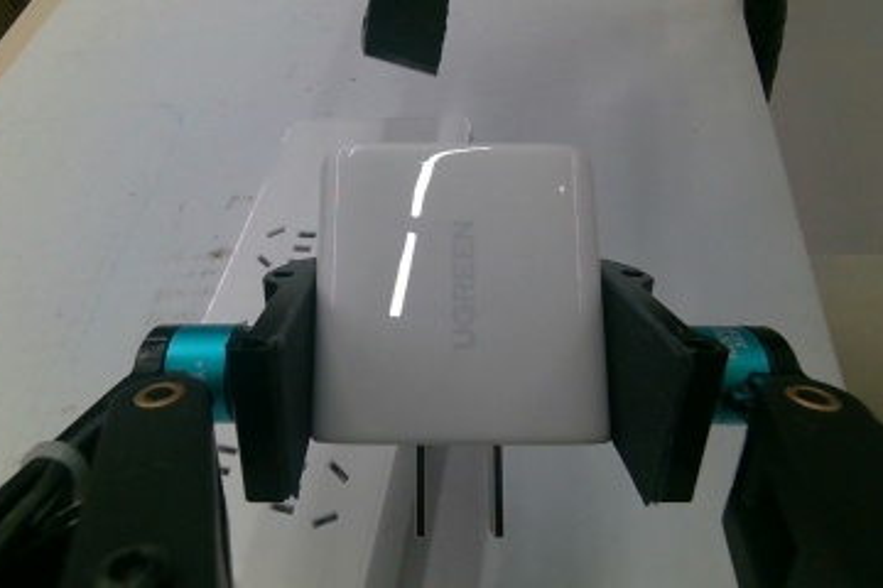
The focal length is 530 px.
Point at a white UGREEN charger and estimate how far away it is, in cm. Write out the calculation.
Location: (459, 319)
Edge pixels: (459, 145), (459, 442)
Apparent size = 442 - 145 = 297 px
Real size ≈ 5.3 cm
Depth = focal length · real size / apparent size = 530 · 5.3 / 297 = 9.5 cm
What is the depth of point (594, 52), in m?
0.261
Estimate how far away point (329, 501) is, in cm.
15.4
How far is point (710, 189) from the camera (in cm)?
20.7
